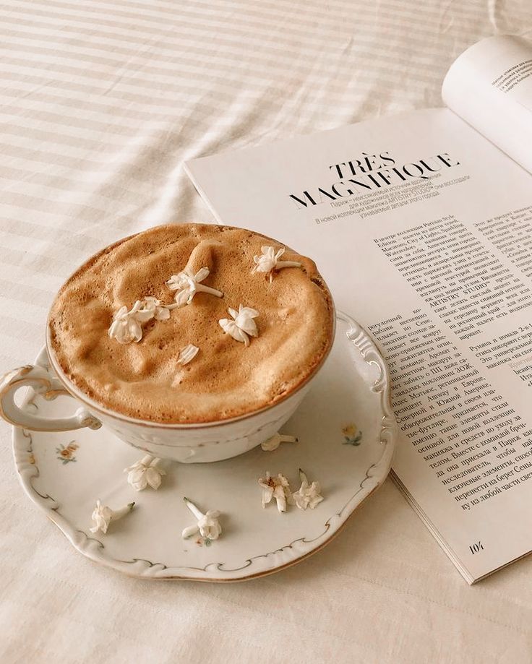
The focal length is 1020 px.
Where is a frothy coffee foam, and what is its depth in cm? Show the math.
Position in the image: (191, 324)
Opposite edges: (50, 332), (330, 321)
Apparent span = sqrt((330 - 50)^2 + (332 - 321)^2) = 280 px
Real span: about 9.9 cm
Distance = focal length * real span / apparent span = 1020 * 9.9 / 280 = 36.1 cm
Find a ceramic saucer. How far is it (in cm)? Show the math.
Position in the image: (230, 484)
Opposite edges: (50, 519), (395, 438)
Apparent span = sqrt((395 - 50)^2 + (519 - 438)^2) = 354 px
Real span: about 13.2 cm
Distance = focal length * real span / apparent span = 1020 * 13.2 / 354 = 38.0 cm
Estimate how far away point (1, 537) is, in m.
0.370
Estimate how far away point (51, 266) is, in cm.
47.8
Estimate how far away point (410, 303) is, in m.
0.460
